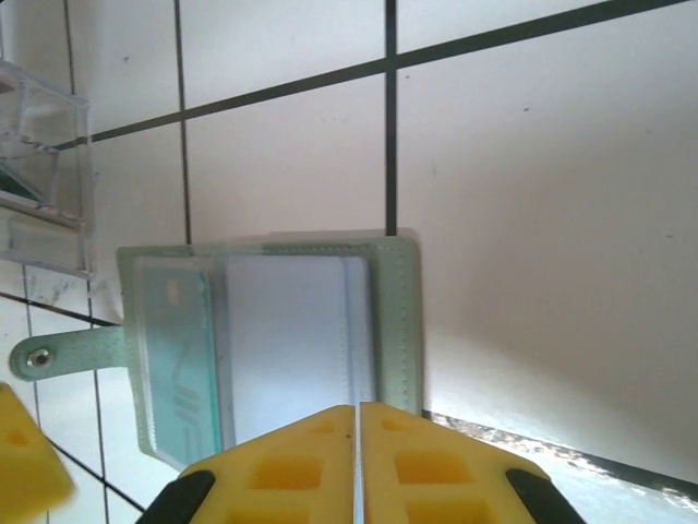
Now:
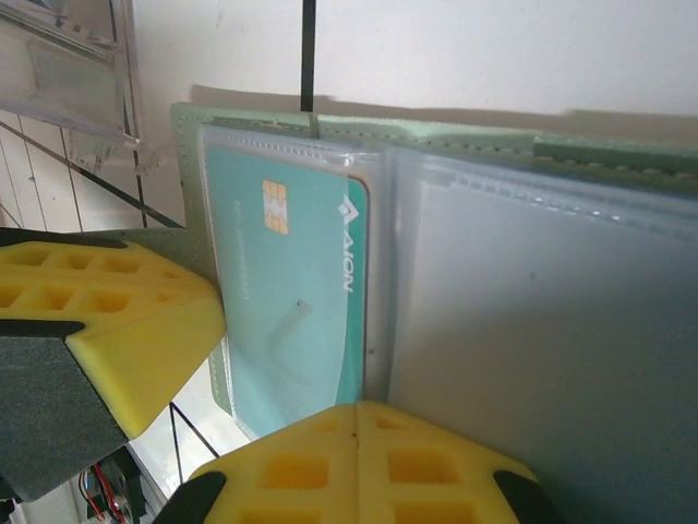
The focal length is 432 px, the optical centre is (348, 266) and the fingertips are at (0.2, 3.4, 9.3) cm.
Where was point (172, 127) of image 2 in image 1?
[116, 262]
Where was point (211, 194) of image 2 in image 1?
[140, 295]
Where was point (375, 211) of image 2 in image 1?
[212, 284]
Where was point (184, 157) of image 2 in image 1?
[124, 277]
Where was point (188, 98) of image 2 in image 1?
[127, 244]
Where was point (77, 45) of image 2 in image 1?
[52, 219]
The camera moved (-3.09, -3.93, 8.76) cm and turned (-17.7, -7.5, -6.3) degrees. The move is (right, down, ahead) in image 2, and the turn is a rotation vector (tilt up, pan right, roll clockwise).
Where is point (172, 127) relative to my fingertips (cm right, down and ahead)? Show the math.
In image 1: (116, 262)
Lens distortion: small
With the camera's turn undone = (116, 262) rotated by (17.7, 7.5, 6.3) degrees = (183, 105)
Parallax in y = 105 - 127 = -22 px
Pixels from centre = 105 - 266 = -161 px
Depth = (focal length * move down - pixels from centre * move ahead) / parallax = (432 * (-3.93) - (-161) * 8.76) / (-22) = (-1697.76 - (-1410.36)) / (-22) = -287.4 / (-22) = 13.1 cm
Right of the camera = (x - centre x) * depth / focal length = (172 - 348) * 13.1 / 432 = -5.3 cm
Down from the camera = (y - centre y) * depth / focal length = (127 - 266) * 13.1 / 432 = -4.2 cm
Offset = (right, down, depth) - fingertips = (-5.3, -4.2, 13.1) - (0.2, 3.4, 9.3) = (-5.5, -7.6, 3.8) cm
Between the fingers? no
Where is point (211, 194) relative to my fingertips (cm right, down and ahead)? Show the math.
In image 1: (140, 295)
Lens distortion: small
With the camera's turn undone = (140, 295) rotated by (17.7, 7.5, 6.3) degrees = (206, 142)
Parallax in y = 142 - 194 = -52 px
Pixels from centre = 142 - 266 = -124 px
Depth = (focal length * move down - pixels from centre * move ahead) / parallax = (432 * (-3.93) - (-124) * 8.76) / (-52) = (-1697.76 - (-1086.24)) / (-52) = -611.52 / (-52) = 11.8 cm
Right of the camera = (x - centre x) * depth / focal length = (211 - 348) * 11.8 / 432 = -3.7 cm
Down from the camera = (y - centre y) * depth / focal length = (194 - 266) * 11.8 / 432 = -2.0 cm
Offset = (right, down, depth) - fingertips = (-3.7, -2.0, 11.8) - (0.2, 3.4, 9.3) = (-3.9, -5.4, 2.5) cm
Between the fingers? no
